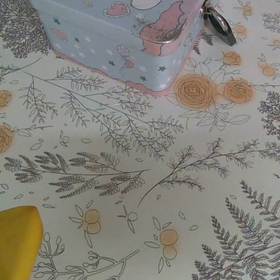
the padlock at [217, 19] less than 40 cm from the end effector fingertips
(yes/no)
yes
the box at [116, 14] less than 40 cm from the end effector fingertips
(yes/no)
yes
